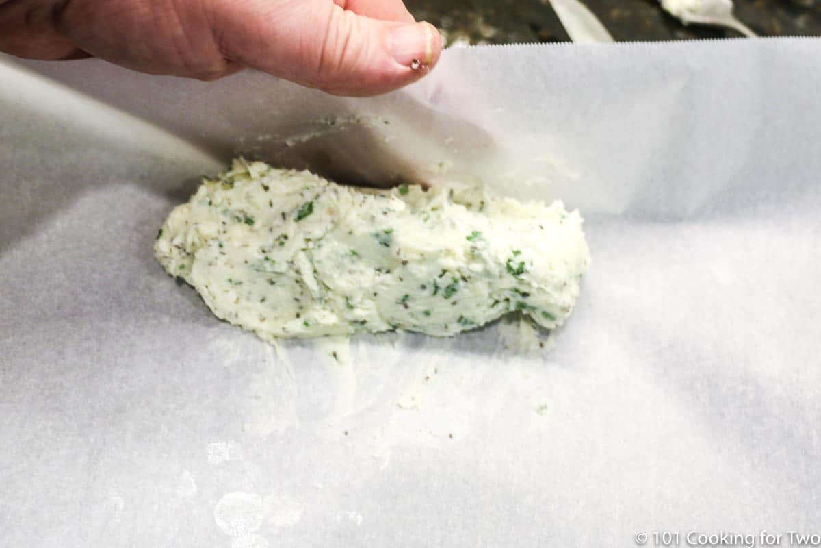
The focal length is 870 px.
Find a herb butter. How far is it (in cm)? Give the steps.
Position in the image: (371, 255)
Edge pixels: (154, 245), (588, 264)
Size in the image = sqrt((588 - 154)^2 + (264 - 245)^2) = 434 px
Physical size ≈ 12.3 cm
Distance = focal length * physical size / size in the image = 870 * 12.3 / 434 = 24.7 cm
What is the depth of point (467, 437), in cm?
24.7
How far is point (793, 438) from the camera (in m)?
0.241
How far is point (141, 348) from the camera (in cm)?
24.9
